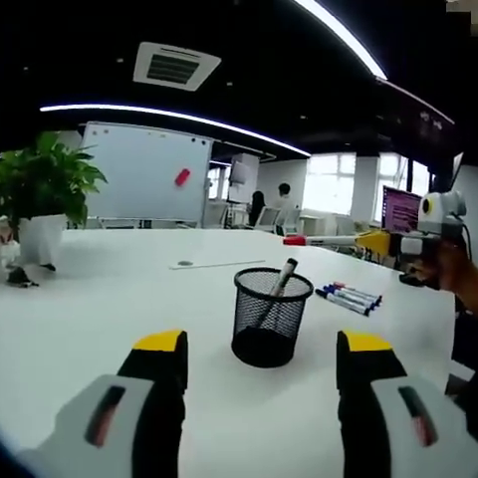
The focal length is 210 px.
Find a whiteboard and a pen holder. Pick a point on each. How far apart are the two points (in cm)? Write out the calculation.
Whiteboard: pixel (141, 159), depth ≈ 115.2 cm
Pen holder: pixel (266, 319), depth ≈ 20.8 cm
Offset in the image plane ≈ 96.5 cm
Depth offset = 115.2 - 20.8 = 94.4 cm
Straight-line distance = √(offset in the image plane² + depth offset²) = √(96.5² + 94.4²) = 135.0 cm
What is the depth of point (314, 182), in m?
5.179
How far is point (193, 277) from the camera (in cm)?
48.5
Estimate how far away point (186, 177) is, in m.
1.365
